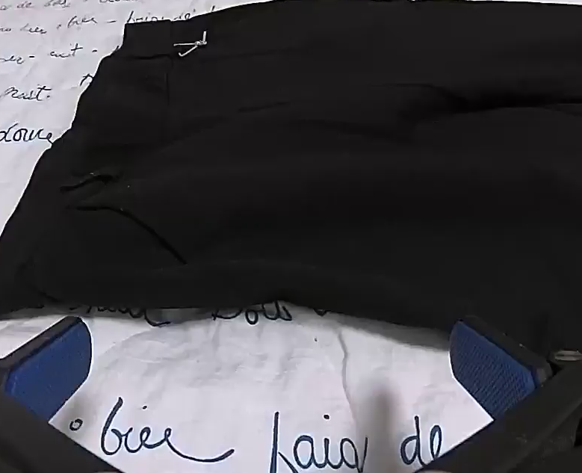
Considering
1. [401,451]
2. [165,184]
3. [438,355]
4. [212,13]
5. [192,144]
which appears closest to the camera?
[401,451]

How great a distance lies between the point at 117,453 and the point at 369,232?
0.463 ft

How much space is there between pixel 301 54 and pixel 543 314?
26.0 cm

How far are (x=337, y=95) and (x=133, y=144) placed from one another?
128mm

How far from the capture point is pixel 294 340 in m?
0.23

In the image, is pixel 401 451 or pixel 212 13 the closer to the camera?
pixel 401 451

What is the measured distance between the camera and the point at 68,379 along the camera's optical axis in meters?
0.13

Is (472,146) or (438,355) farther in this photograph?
(472,146)

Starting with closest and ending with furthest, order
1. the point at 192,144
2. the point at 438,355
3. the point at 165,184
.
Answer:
the point at 438,355 < the point at 165,184 < the point at 192,144

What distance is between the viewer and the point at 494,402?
0.385 feet

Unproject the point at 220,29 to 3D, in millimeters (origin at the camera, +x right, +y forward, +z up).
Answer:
(-57, 426, 165)

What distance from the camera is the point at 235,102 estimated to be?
0.35 metres

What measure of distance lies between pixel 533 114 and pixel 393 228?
142 mm

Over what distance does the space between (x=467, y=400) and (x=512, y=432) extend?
5.53 inches

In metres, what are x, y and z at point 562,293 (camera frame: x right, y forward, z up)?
(0.113, 0.215, -0.026)

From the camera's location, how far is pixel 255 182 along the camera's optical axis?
255mm

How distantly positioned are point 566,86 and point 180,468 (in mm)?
325

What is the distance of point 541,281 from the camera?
219 mm

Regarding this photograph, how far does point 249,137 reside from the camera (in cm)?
30.7

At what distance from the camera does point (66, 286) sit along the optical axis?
0.751 feet

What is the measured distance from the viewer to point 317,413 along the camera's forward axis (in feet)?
0.68

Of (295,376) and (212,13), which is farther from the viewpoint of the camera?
(212,13)

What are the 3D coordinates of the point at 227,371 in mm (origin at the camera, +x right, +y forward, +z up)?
(-25, 221, -55)
